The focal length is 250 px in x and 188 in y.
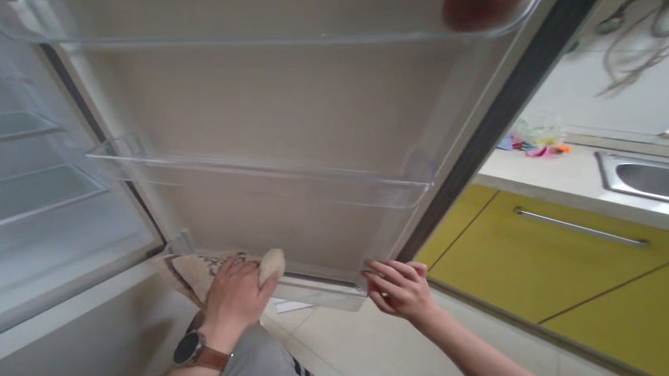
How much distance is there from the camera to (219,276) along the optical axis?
35.7cm

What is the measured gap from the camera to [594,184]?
862mm

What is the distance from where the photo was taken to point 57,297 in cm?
39.4

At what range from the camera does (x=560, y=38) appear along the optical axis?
23.6 cm

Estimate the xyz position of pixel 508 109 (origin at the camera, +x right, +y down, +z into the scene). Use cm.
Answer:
(15.3, -9.4, 27.6)

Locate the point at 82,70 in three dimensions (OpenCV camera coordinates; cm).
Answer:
(-27.1, -16.9, 22.9)

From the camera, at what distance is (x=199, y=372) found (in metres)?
0.25

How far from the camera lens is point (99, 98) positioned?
0.25 metres

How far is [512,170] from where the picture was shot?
91.4cm

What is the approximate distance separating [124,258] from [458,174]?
2.291ft

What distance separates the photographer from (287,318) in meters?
1.02

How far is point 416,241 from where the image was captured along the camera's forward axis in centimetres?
41.6

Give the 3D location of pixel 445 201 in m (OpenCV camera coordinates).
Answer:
(0.134, 0.023, 0.356)

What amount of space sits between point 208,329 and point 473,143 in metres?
0.43

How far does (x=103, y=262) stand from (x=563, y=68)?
5.053ft

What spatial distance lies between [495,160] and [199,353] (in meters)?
1.08

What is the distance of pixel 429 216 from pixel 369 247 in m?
0.13
